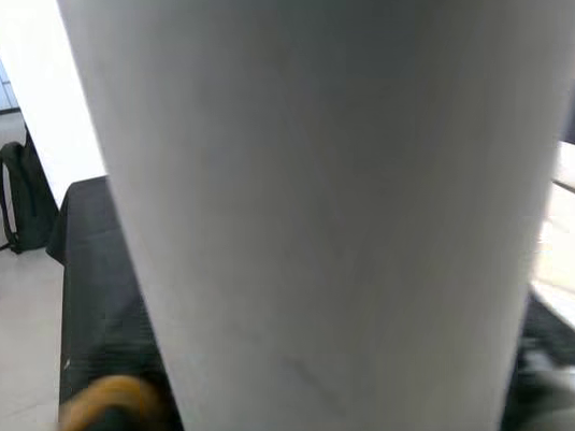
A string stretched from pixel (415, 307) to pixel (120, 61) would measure 5 centimetres.
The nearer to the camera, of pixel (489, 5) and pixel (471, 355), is pixel (489, 5).
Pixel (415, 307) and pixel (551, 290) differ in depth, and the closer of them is pixel (415, 307).
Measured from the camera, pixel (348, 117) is 4 centimetres away.
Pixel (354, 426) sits 7 centimetres from the camera.
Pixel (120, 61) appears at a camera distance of 5 centimetres.
